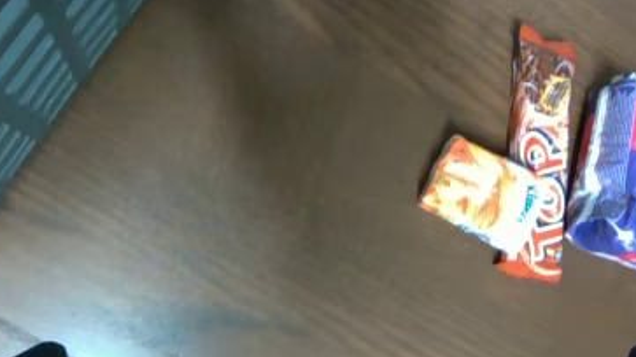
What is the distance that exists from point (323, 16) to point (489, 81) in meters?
0.131

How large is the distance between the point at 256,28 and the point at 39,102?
150 millimetres

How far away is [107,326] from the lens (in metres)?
0.342

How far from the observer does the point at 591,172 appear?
39.3 centimetres

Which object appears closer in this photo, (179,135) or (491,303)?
(179,135)

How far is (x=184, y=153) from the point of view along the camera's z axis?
0.360 meters

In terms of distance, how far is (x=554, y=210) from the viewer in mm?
387

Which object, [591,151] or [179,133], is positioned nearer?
[179,133]

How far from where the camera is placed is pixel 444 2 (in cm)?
41.0

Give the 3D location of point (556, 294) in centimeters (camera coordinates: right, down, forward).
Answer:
(17.5, 8.5, 40.9)

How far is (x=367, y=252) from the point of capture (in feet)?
1.249

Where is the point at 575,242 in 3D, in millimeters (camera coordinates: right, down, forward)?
(185, 46, 400)

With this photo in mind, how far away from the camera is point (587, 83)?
43.1cm

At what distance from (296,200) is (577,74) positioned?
0.241 meters

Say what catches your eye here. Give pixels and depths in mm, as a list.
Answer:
- candy bar [537,146]: 395 mm

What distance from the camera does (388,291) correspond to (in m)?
0.381

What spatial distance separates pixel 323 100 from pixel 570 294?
0.757 ft

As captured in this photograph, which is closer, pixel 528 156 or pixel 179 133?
pixel 179 133
